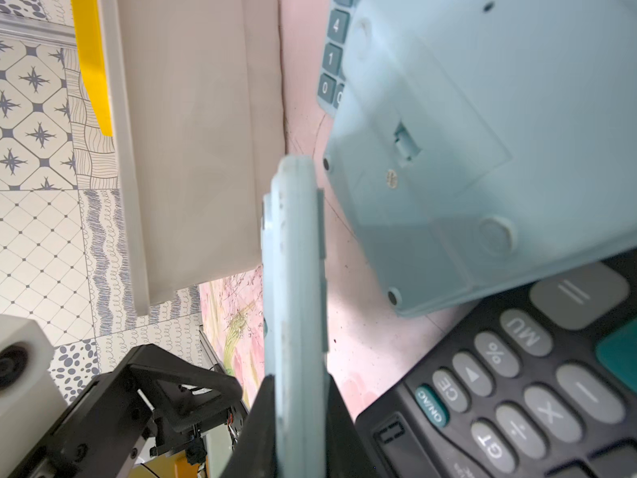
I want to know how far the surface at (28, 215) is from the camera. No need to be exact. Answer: 562 millimetres
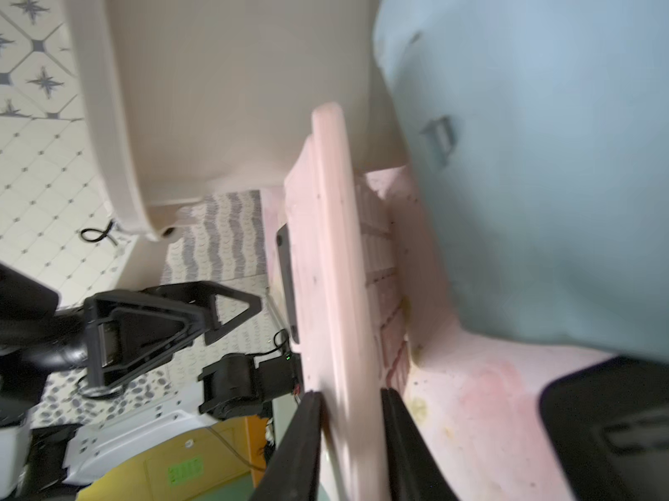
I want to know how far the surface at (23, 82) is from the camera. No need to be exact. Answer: 538 millimetres
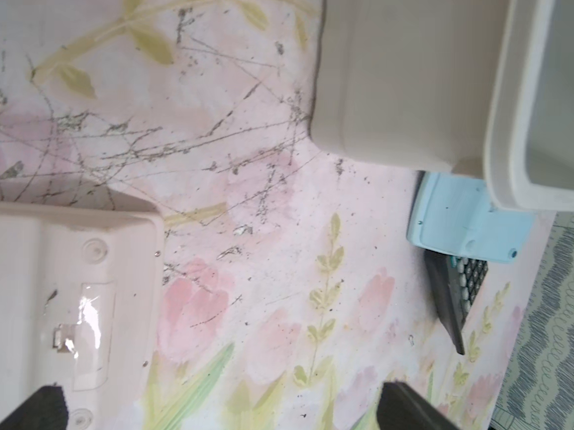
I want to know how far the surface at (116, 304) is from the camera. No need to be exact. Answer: 167 millimetres
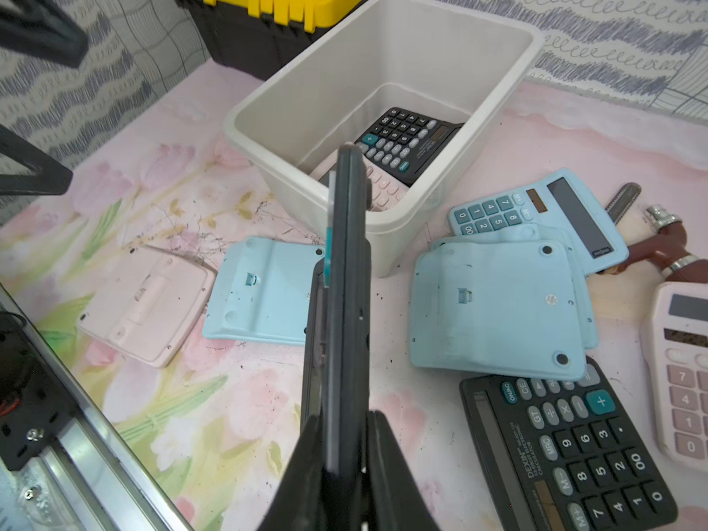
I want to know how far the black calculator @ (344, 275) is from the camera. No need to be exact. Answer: 86 millimetres
